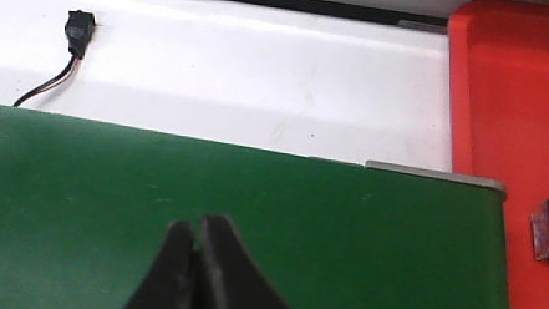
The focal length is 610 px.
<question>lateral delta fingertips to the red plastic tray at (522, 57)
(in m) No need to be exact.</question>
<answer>Right 0.25 m.</answer>
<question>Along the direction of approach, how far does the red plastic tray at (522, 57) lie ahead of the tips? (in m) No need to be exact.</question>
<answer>0.37 m.</answer>
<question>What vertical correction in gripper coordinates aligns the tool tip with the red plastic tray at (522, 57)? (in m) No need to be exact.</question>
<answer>Down 0.07 m.</answer>
